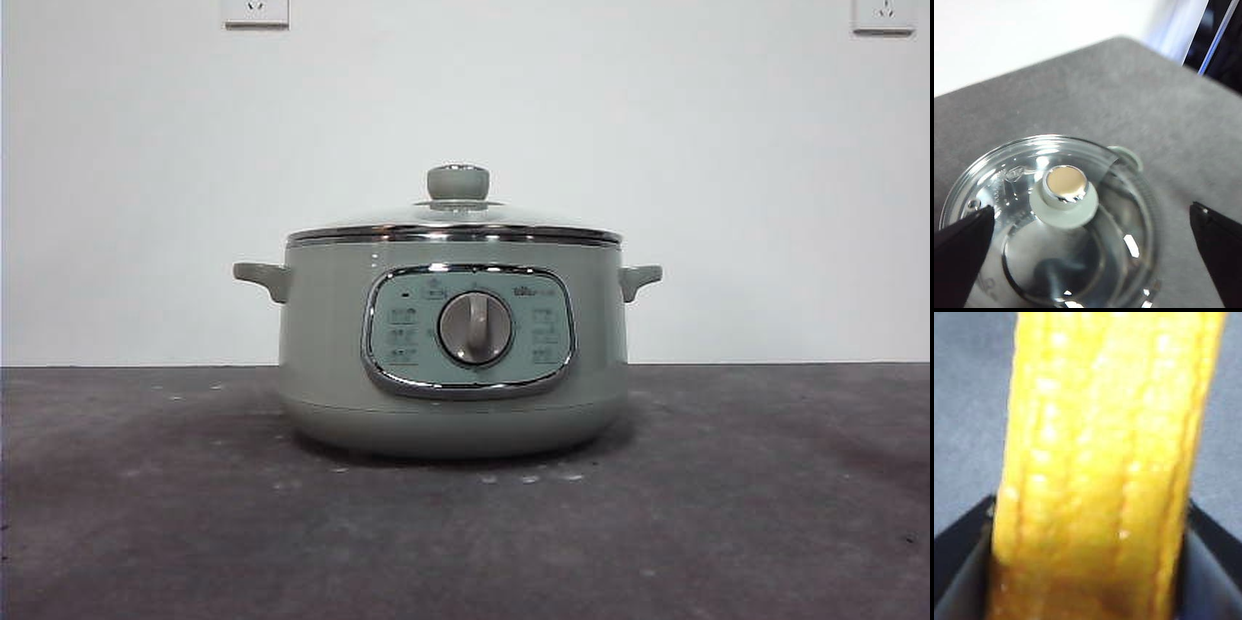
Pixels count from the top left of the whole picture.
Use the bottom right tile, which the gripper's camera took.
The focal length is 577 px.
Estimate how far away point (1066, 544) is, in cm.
10.0
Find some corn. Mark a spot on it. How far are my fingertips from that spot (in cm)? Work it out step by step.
Where the fingertips would meet: at (1096, 536), depth ≈ 12.3 cm
Corn: at (1114, 387), depth ≈ 9.7 cm
Ahead = object depth − fingertip depth = 9.7 − 12.3 = -2.6 cm
Right of the fingertips ≈ 0.3 cm
Down from the fingertips ≈ -3.1 cm
Distance = √(ahead² + right² + down²) = √((-2.6)² + 0.3² + (-3.1)²) = 4.1 cm
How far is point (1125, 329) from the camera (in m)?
0.096
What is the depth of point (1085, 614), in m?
0.102
